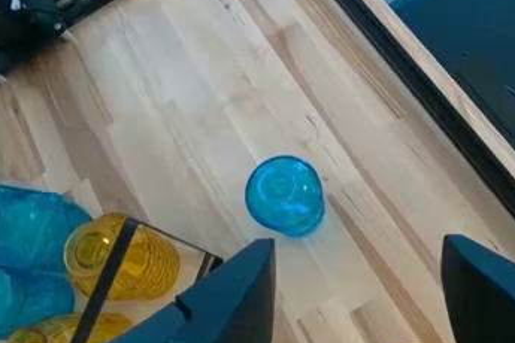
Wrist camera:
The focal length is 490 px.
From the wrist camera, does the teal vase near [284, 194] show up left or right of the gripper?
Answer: left
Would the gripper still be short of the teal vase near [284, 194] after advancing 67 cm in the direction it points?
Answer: no
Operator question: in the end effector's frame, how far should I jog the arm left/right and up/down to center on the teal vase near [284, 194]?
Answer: 3.7 cm left / 10.9 cm down
